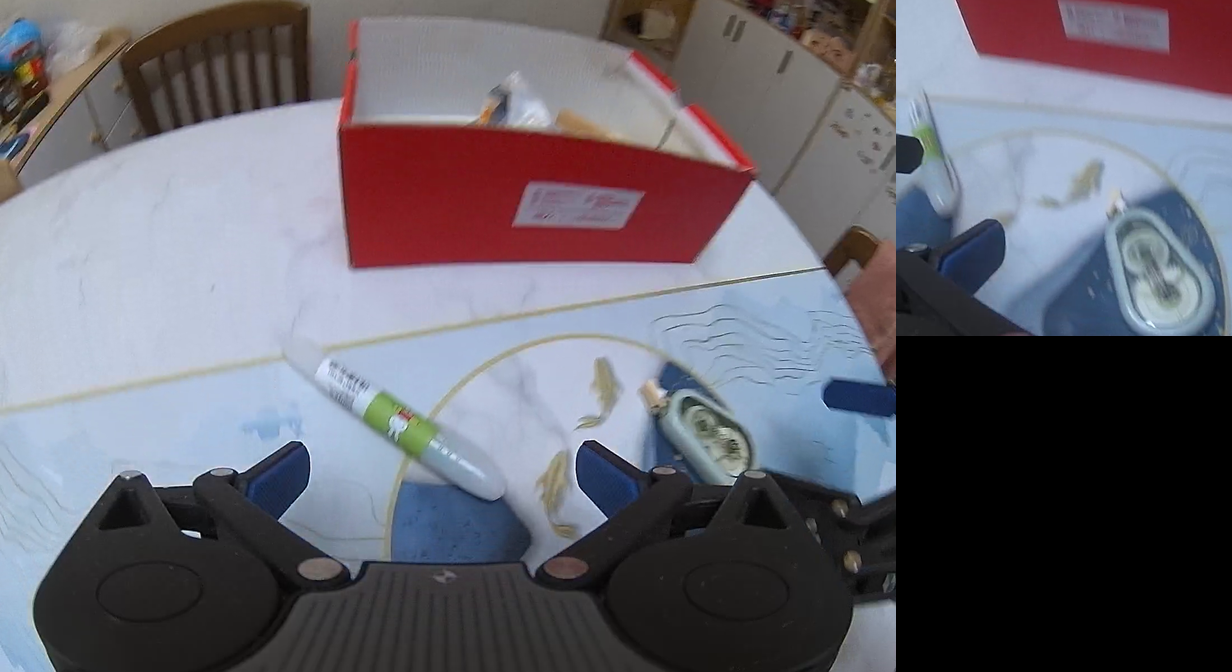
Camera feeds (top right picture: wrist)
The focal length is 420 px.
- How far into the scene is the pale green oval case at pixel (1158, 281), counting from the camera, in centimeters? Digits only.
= 22.0
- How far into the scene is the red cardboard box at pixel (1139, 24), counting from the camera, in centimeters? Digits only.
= 27.0
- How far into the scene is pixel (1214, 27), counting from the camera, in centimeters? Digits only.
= 24.4
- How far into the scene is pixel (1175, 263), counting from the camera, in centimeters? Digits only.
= 22.4
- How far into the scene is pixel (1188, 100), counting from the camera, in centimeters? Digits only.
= 30.2
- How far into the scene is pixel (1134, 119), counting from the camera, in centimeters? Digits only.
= 30.3
